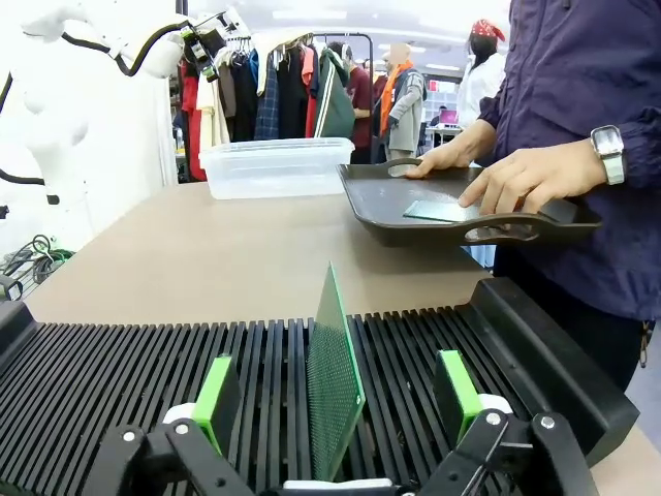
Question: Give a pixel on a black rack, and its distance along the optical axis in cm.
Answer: (124, 373), 23 centimetres

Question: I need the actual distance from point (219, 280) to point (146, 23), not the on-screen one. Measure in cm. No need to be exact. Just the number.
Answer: 79

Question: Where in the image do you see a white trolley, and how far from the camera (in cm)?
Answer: not visible

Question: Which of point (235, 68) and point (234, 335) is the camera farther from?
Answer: point (235, 68)

